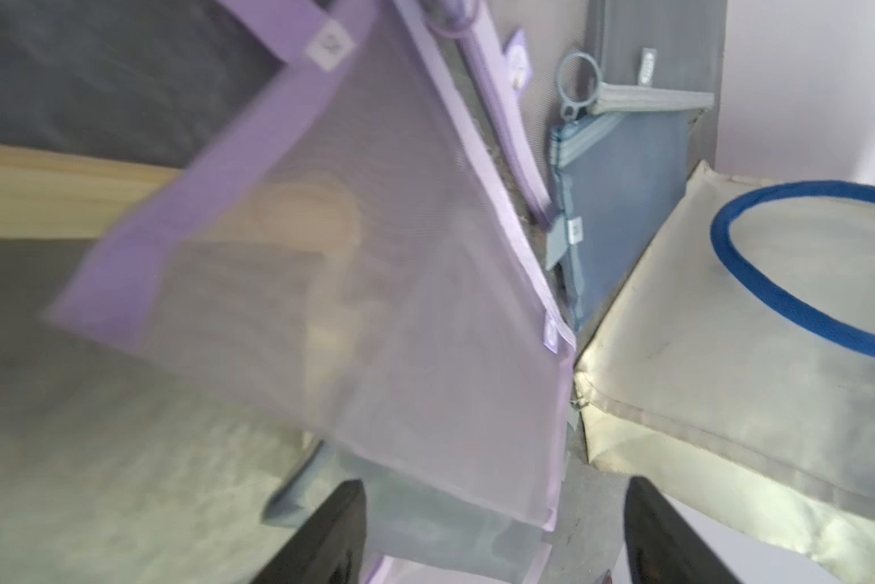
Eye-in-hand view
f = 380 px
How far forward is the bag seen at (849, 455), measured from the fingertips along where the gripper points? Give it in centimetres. 9.0 cm
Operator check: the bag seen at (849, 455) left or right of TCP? right
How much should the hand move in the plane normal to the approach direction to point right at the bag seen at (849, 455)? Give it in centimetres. 20.7 cm to the right, 9.2 cm down
